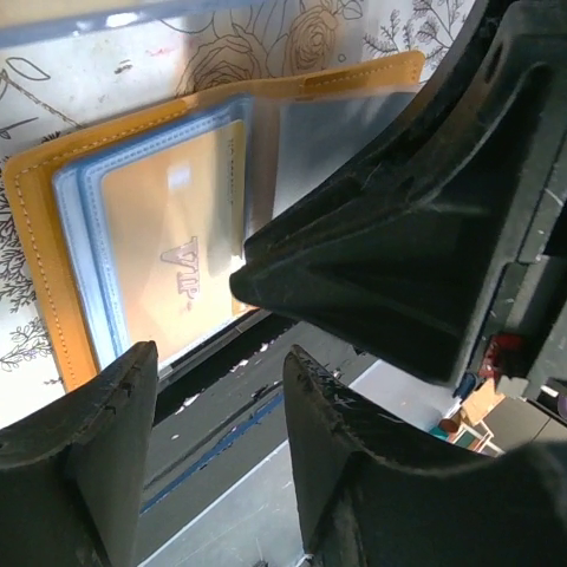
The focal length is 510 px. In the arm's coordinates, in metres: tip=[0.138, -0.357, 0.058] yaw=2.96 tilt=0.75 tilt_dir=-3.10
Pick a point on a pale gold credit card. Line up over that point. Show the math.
Pale gold credit card: at (175, 191)
Where the gripper would land: (144, 290)
Gap right in the image ~ 0.014 m
Gap up in the image ~ 0.032 m
Image right, in the arm's axes = (cos(yaw), sin(yaw)) = (cos(2.96), sin(2.96)) = (-0.984, 0.181)
Image up, in the arm's axes = (-sin(yaw), cos(yaw)) = (-0.181, -0.984)
Move = gap right * image right + gap up * image up = 0.014 * (-0.984, 0.181) + 0.032 * (-0.181, -0.984) = (-0.020, -0.029) m
Target = tip + move = (0.138, -0.357) + (-0.020, -0.029) = (0.118, -0.386) m
Distance to move = sqrt((-0.020)**2 + (-0.029)**2) = 0.035 m
Already lined up (within 0.02 m)? 0.035 >= 0.02, so no
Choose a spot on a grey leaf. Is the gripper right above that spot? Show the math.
Grey leaf: at (21, 65)
Where the gripper would land: (144, 290)
Gap right in the image ~ -0.019 m
Gap up in the image ~ 0.074 m
Image right, in the arm's axes = (cos(yaw), sin(yaw)) = (cos(2.96), sin(2.96)) = (-0.984, 0.181)
Image up, in the arm's axes = (-sin(yaw), cos(yaw)) = (-0.181, -0.984)
Move = gap right * image right + gap up * image up = -0.019 * (-0.984, 0.181) + 0.074 * (-0.181, -0.984) = (0.005, -0.076) m
Target = tip + move = (0.138, -0.357) + (0.005, -0.076) = (0.143, -0.433) m
Distance to move = sqrt(0.005**2 + (-0.076)**2) = 0.076 m
Lined up (within 0.02 m)? 0.076 >= 0.02, so no
